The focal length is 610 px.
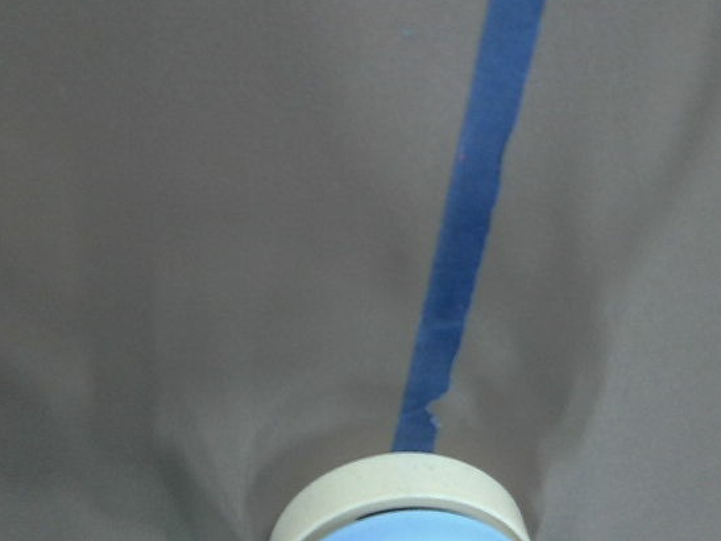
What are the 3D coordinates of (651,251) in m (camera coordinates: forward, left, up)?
(0.131, -0.062, 0.004)

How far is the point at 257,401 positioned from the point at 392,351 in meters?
0.033

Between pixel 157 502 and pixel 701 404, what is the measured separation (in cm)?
13.4

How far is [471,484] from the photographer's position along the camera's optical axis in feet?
0.446

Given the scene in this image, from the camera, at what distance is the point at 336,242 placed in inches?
4.93

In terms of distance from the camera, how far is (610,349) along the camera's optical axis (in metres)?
0.139

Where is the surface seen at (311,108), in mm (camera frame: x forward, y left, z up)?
(115, 9, 30)

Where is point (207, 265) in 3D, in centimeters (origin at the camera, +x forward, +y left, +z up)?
(12.5, 3.1, 0.1)

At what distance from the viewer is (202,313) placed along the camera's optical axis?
130 millimetres

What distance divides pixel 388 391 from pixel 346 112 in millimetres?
63

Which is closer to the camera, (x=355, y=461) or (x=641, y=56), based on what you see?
(x=641, y=56)

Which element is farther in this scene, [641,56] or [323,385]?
[323,385]

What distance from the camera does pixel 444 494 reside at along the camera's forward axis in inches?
5.08

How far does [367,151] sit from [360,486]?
0.071 meters

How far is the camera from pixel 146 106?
4.44 inches

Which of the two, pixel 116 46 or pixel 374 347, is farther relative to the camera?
pixel 374 347

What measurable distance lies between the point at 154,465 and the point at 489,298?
0.286ft

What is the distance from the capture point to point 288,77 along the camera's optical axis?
0.112m

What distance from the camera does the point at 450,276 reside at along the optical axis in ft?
0.425

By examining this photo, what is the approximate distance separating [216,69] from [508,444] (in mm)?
106

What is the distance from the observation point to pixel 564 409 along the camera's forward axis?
14.5 centimetres
